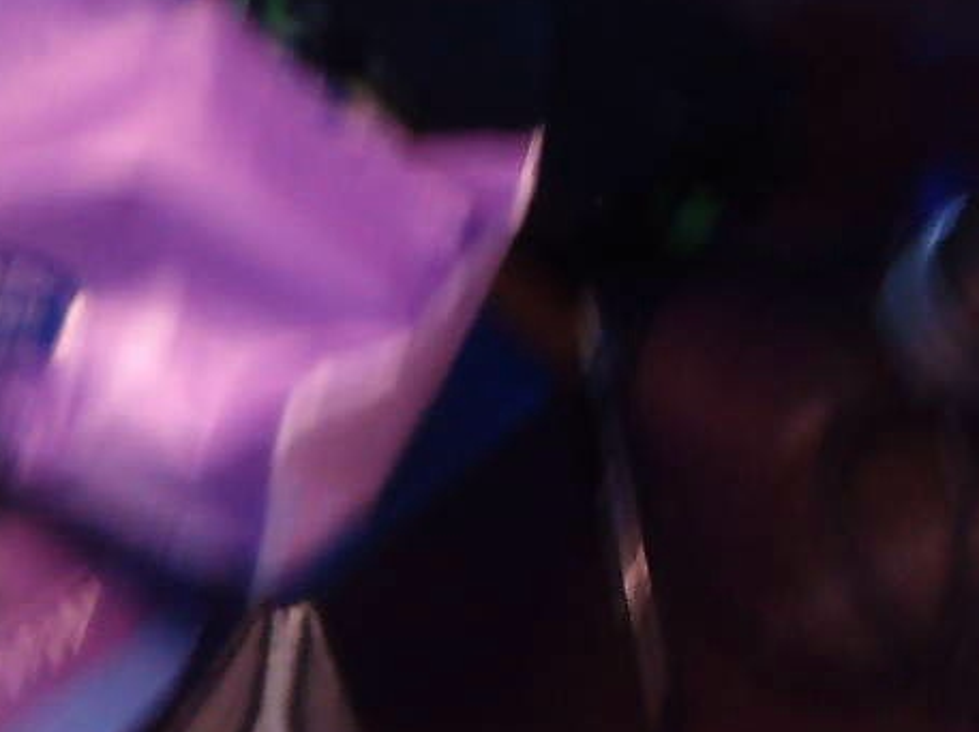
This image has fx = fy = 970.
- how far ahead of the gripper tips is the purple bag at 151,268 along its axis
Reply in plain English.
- The along-axis distance from the fingertips to the purple bag at 151,268 works out to 3.4 in.
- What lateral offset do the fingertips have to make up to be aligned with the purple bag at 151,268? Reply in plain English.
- The sideways correction needed to align the end effector with the purple bag at 151,268 is 1.3 in left.
